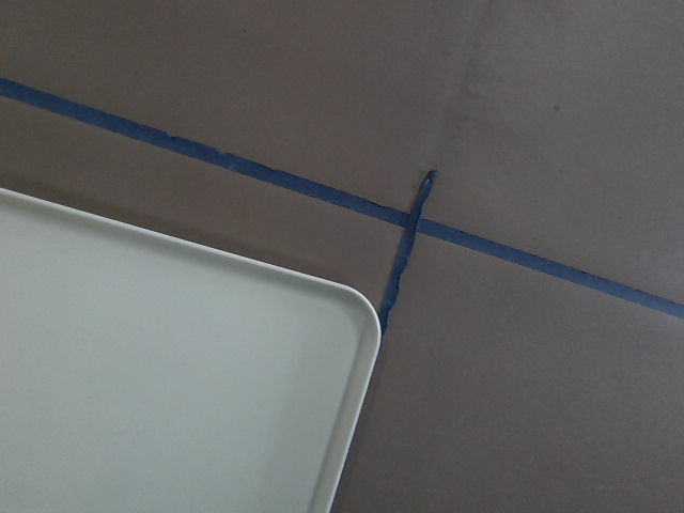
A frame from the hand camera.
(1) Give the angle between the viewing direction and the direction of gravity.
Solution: 11°
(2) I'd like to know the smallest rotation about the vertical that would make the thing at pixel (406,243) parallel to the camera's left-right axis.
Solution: 72°
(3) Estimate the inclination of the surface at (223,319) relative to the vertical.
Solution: 90°
